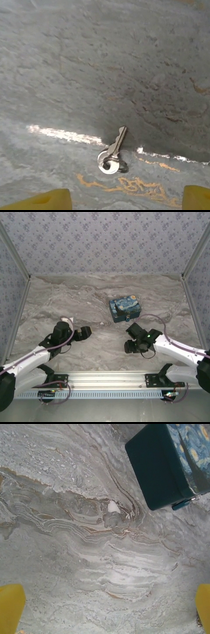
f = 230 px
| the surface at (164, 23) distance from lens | 110 mm |
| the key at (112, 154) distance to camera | 132 mm |
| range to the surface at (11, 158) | 153 mm |
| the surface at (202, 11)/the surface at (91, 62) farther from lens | the surface at (91, 62) |
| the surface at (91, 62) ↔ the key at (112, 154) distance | 54 mm |
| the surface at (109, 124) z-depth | 129 mm |
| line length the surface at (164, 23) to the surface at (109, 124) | 61 mm |
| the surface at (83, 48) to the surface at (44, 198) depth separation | 41 mm |
